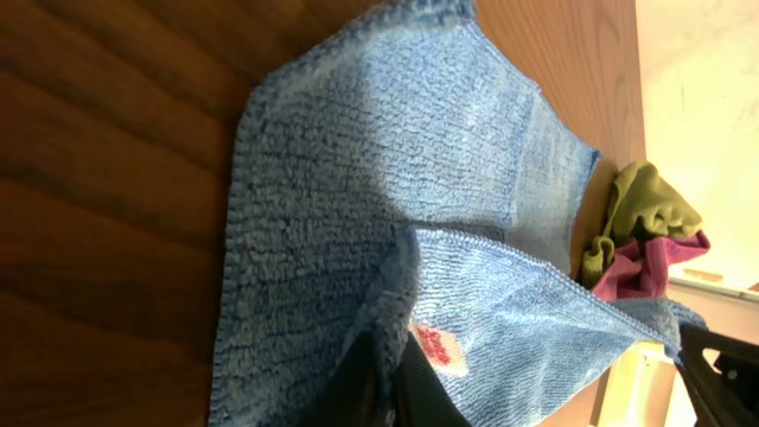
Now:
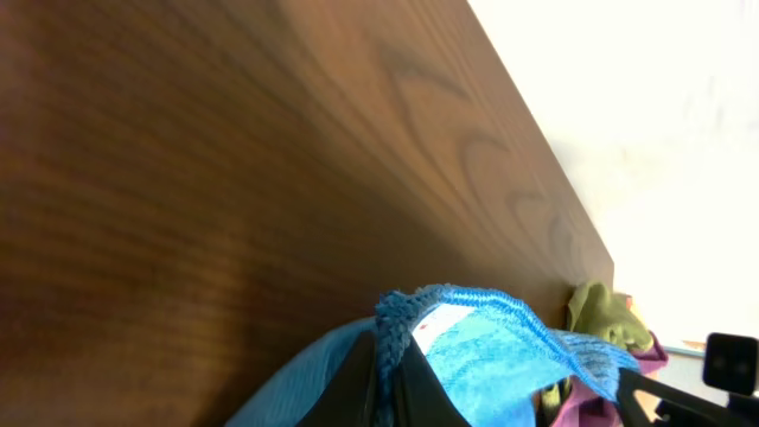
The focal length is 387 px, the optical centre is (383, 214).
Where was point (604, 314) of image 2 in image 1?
[653, 193]
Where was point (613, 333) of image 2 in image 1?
[660, 215]
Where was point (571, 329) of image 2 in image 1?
[614, 207]
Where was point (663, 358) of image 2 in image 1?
[703, 246]
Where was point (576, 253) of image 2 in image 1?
[627, 134]
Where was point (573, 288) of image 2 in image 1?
[618, 171]
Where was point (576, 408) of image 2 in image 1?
[616, 278]
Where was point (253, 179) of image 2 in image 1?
out of view
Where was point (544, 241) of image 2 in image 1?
[610, 97]
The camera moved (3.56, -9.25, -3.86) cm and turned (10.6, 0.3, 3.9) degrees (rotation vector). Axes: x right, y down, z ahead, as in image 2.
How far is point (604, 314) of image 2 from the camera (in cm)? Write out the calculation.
Same point in image 1: (653, 193)
Lens distortion: small
With the camera's turn undone = (653, 193) rotated by (-10.6, -0.3, -3.9) degrees = (651, 246)
Shift in y = 246 - 314 = -68 px
Pixels from centre = 246 - 214 = 32 px
Depth = (focal length * move down - pixels from centre * move ahead) / shift = (387 * (-9.25) - 32 * (-3.86)) / (-68) = (-3579.75 - (-123.52)) / (-68) = -3456.23 / (-68) = 50.8 cm
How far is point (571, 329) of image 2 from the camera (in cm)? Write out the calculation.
Same point in image 1: (614, 207)
Lens distortion: small
With the camera's turn undone = (614, 207) rotated by (-10.6, -0.3, -3.9) degrees = (615, 263)
Shift in y = 263 - 329 = -66 px
Pixels from centre = 263 - 214 = 49 px
Depth = (focal length * move down - pixels from centre * move ahead) / shift = (387 * (-9.25) - 49 * (-3.86)) / (-66) = (-3579.75 - (-189.14)) / (-66) = -3390.61 / (-66) = 51.4 cm
